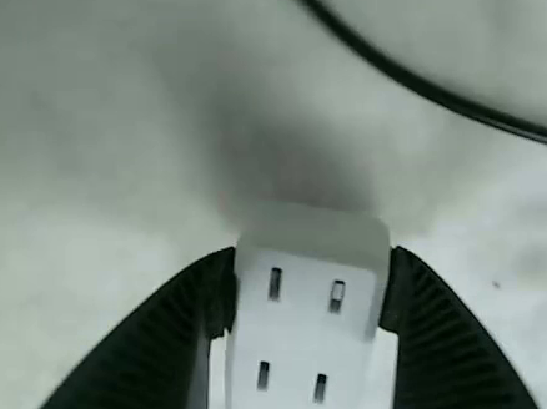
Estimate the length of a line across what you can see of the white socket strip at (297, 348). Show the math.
Physical size ≈ 3.2 cm
Opposite edges: (229, 338), (370, 359)
Size in the image = √((370 - 229)² + (359 - 338)²) = 143 px
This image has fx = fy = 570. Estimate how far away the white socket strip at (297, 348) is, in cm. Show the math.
Depth = focal length × physical size / size in the image = 570 × 3.2 / 143 = 12.8 cm
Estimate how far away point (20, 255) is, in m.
0.14
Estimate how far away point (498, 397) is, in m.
0.08
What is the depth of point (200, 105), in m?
0.13
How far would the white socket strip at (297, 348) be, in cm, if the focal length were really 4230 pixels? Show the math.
Depth = focal length × physical size / size in the image = 4230 × 3.2 / 143 = 94.7 cm
